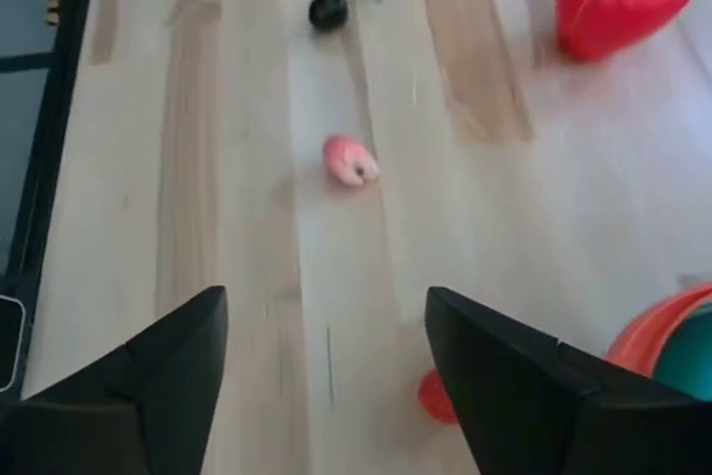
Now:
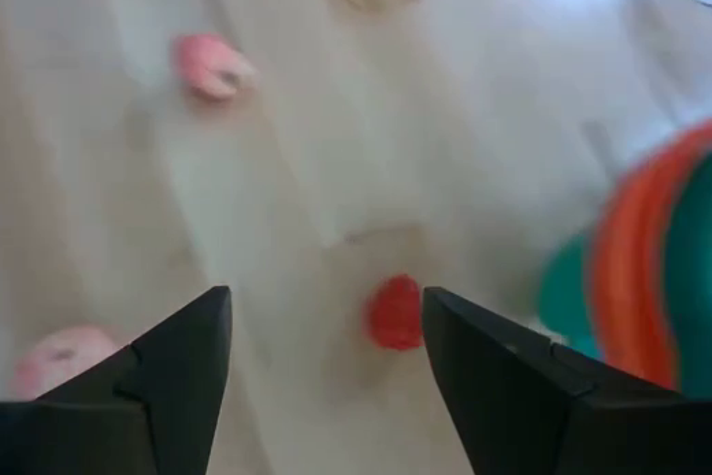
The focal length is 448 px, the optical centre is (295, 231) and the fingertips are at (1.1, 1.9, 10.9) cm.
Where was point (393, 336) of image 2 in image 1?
[439, 407]
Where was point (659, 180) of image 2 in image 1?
[668, 312]
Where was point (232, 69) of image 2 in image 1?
[363, 166]
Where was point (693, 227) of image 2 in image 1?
[686, 357]
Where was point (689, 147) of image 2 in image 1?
[702, 293]
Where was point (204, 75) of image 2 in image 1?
[341, 167]
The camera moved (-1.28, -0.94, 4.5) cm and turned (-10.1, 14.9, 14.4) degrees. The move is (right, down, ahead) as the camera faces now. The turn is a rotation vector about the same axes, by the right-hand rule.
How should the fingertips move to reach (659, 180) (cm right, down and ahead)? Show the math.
In image 1: (668, 312)
Lens distortion: small
With the camera's turn undone = (668, 312) rotated by (10.1, -14.9, -14.4) degrees = (501, 159)
Disparity in x = 501 − 659 = -158 px
Pixels from centre = 501 − 295 = 206 px
Depth = (focal length × move right − pixels from centre × move ahead) / disparity = (448 × (-1.28) − 206 × 4.5) / (-158) = (-573.44 − 927) / (-158) = -1500.44 / (-158) = 9.5 cm
Right of the camera = (x − centre x) × depth / focal length = (659 − 295) × 9.5 / 448 = 7.7 cm
Down from the camera = (y − centre y) × depth / focal length = (180 − 231) × 9.5 / 448 = -1.1 cm
Offset = (right, down, depth) − fingertips = (7.7, -1.1, 9.5) − (1.1, 1.9, 10.9) = (6.6, -3.0, -1.4) cm
Between the fingers? no
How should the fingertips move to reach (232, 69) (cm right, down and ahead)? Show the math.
In image 1: (363, 166)
Lens distortion: small
With the camera's turn undone = (363, 166) rotated by (10.1, -14.9, -14.4) degrees = (218, 82)
Disparity in x = 218 − 232 = -14 px
Pixels from centre = 218 − 295 = -77 px
Depth = (focal length × move right − pixels from centre × move ahead) / disparity = (448 × (-1.28) − (-77) × 4.5) / (-14) = (-573.44 − (-346.5)) / (-14) = -226.94 / (-14) = 16.2 cm
Right of the camera = (x − centre x) × depth / focal length = (232 − 295) × 16.2 / 448 = -2.3 cm
Down from the camera = (y − centre y) × depth / focal length = (69 − 231) × 16.2 / 448 = -5.9 cm
Offset = (right, down, depth) − fingertips = (-2.3, -5.9, 16.2) − (1.1, 1.9, 10.9) = (-3.4, -7.8, 5.3) cm
Between the fingers? no
